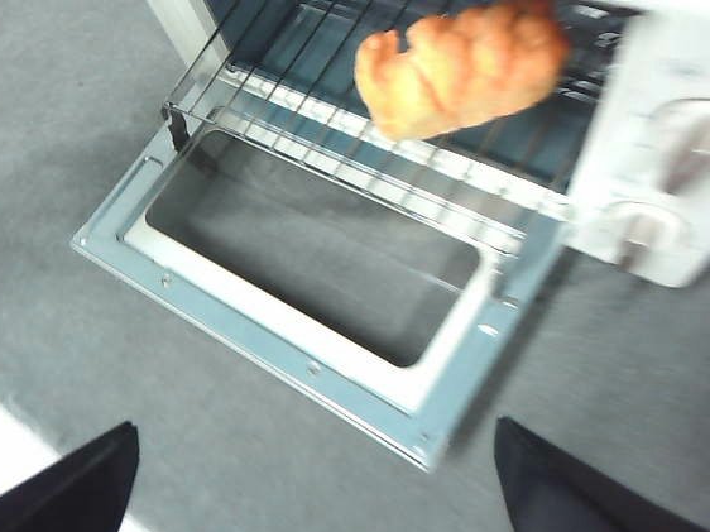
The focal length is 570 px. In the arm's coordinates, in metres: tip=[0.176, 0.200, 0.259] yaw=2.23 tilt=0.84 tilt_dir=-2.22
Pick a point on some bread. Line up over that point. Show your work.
Bread: pixel (475, 66)
Going straight down, the gripper lands at: (428, 521)
Offset right in the picture ~ 0.053 m
Offset up in the picture ~ 0.215 m
Picture right, in the arm's axes = (cos(yaw), sin(yaw)) = (cos(2.23), sin(2.23)) = (-0.612, 0.790)
Picture up, in the arm's axes = (-sin(yaw), cos(yaw)) = (-0.790, -0.612)
Move = offset right * picture right + offset up * picture up = 0.053 * (-0.612, 0.790) + 0.215 * (-0.790, -0.612) = (-0.202, -0.090) m
Goal = tip + move = (0.176, 0.200) + (-0.202, -0.090) = (-0.026, 0.110) m
Distance to move = sqrt((-0.202)**2 + (-0.090)**2) = 0.221 m
Lined up to begin with (within 0.02 m)? 0.221 >= 0.02, so no
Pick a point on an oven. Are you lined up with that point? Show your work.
Oven: pixel (369, 266)
Going straight down, the gripper lands at: (428, 521)
Offset right in the picture ~ -0.027 m
Offset up in the picture ~ 0.168 m
Picture right, in the arm's axes = (cos(yaw), sin(yaw)) = (cos(2.23), sin(2.23)) = (-0.612, 0.790)
Picture up, in the arm's axes = (-sin(yaw), cos(yaw)) = (-0.790, -0.612)
Move = offset right * picture right + offset up * picture up = -0.027 * (-0.612, 0.790) + 0.168 * (-0.790, -0.612) = (-0.116, -0.124) m
Goal = tip + move = (0.176, 0.200) + (-0.116, -0.124) = (0.060, 0.076) m
Distance to move = sqrt((-0.116)**2 + (-0.124)**2) = 0.170 m
Lined up (within 0.02 m)? 0.170 >= 0.02, so no
